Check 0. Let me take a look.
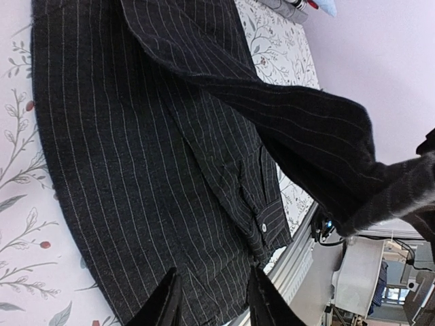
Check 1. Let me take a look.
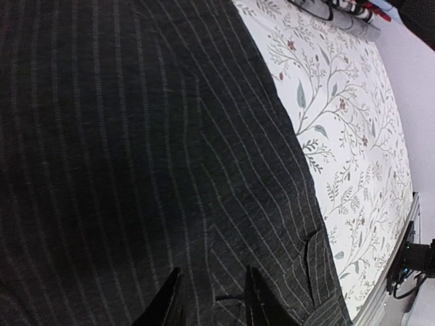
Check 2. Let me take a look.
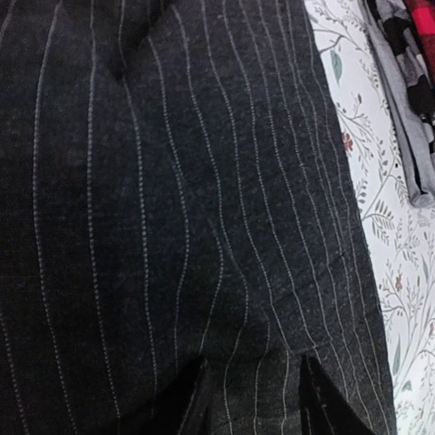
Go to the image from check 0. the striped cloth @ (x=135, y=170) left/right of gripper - Left
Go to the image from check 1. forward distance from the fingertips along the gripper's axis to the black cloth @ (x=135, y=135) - 2 inches
